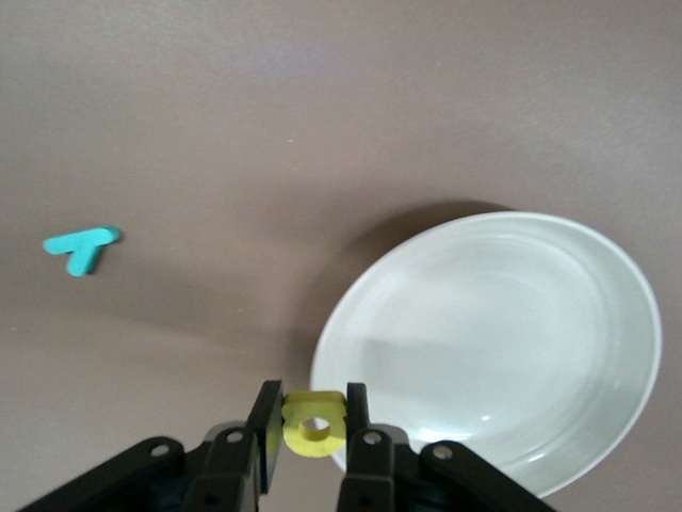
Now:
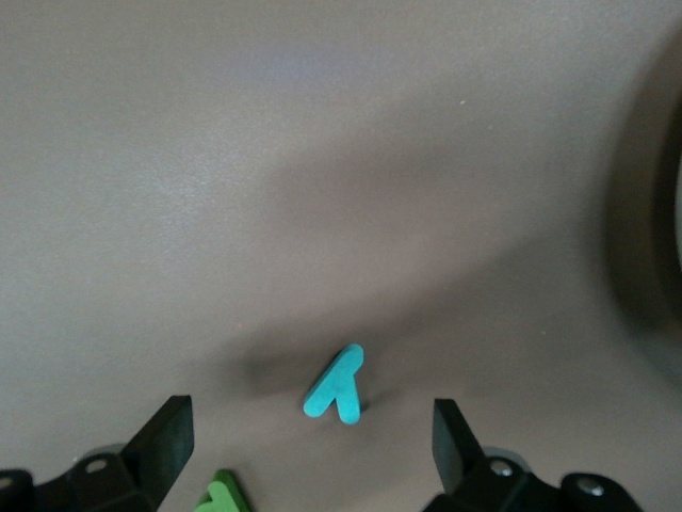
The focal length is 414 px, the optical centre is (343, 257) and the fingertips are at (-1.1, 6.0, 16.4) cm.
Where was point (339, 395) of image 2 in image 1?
[77, 251]
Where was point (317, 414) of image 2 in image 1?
[51, 252]
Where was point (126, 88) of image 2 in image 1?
out of view
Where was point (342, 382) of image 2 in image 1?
[85, 245]
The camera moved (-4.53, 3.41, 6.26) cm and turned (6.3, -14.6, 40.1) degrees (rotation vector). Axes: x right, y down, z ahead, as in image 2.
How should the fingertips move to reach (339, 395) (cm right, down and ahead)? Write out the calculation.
Same point in image 1: (77, 251)
Lens distortion: small
With the camera's turn undone = (77, 251) rotated by (-6.3, 14.6, -40.1) degrees = (262, 417)
Shift in x = 262 − 339 = -77 px
Pixels from centre = 262 − 343 = -81 px
Depth = (focal length × move right − pixels from centre × move ahead) ÷ shift = (414 × (-4.53) − (-81) × 6.26) ÷ (-77) = (-1875.42 − (-507.06)) ÷ (-77) = -1368.36 ÷ (-77) = 17.8 cm
Right of the camera = (x − centre x) × depth ÷ focal length = (339 − 343) × 17.8 ÷ 414 = -0.2 cm
Down from the camera = (y − centre y) × depth ÷ focal length = (395 − 257) × 17.8 ÷ 414 = 5.9 cm
From the fingertips = (right, down, depth) − fingertips = (-0.2, 5.9, 17.8) − (-1.1, 6.0, 16.4) = (0.9, -0.1, 1.4) cm
Between the fingers? maybe
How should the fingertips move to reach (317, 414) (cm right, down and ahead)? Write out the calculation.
Same point in image 1: (51, 252)
Lens distortion: small
With the camera's turn undone = (51, 252) rotated by (-6.3, 14.6, -40.1) degrees = (246, 431)
Shift in x = 246 − 317 = -71 px
Pixels from centre = 246 − 343 = -97 px
Depth = (focal length × move right − pixels from centre × move ahead) ÷ shift = (414 × (-4.53) − (-97) × 6.26) ÷ (-71) = (-1875.42 − (-607.22)) ÷ (-71) = -1268.2 ÷ (-71) = 17.9 cm
Right of the camera = (x − centre x) × depth ÷ focal length = (317 − 343) × 17.9 ÷ 414 = -1.1 cm
Down from the camera = (y − centre y) × depth ÷ focal length = (414 − 257) × 17.9 ÷ 414 = 6.8 cm
From the fingertips = (right, down, depth) − fingertips = (-1.1, 6.8, 17.9) − (-1.1, 6.0, 16.4) = (0.0, 0.8, 1.5) cm
Between the fingers? maybe
